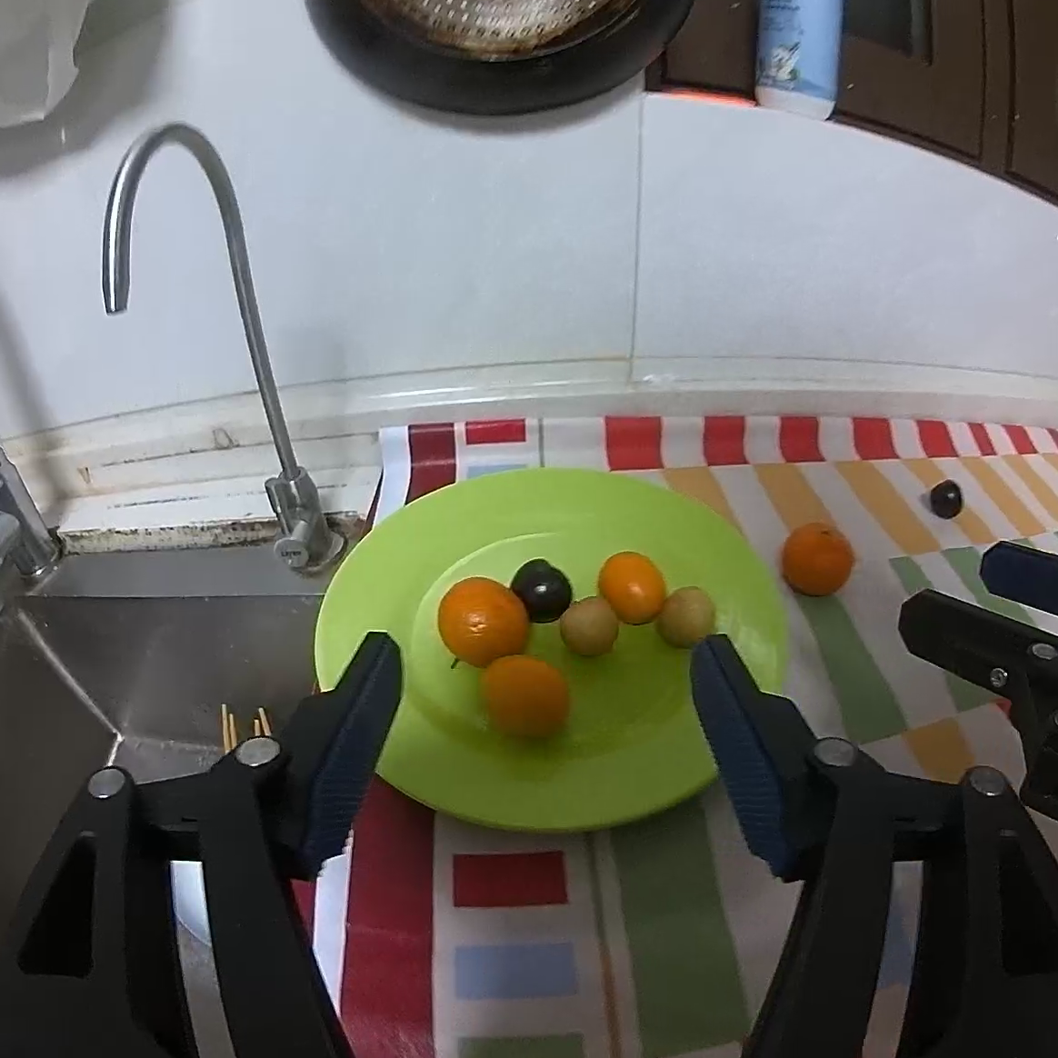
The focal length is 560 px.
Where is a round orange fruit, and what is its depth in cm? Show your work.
Position in the image: (479, 614)
Edges: (441, 636), (522, 604)
Size in pixels = sqrt((522 - 441)^2 + (636 - 604)^2) = 87 px
Real size ≈ 3.7 cm
Depth = focal length * real size / size in pixels = 560 * 3.7 / 87 = 23.8 cm
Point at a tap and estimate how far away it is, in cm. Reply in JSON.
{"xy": [307, 544], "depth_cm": 29.6}
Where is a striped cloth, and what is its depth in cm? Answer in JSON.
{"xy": [464, 943], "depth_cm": 14.7}
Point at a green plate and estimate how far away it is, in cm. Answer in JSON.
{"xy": [631, 754], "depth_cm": 20.1}
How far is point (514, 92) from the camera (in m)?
0.25
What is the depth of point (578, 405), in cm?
38.1
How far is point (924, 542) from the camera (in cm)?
31.0
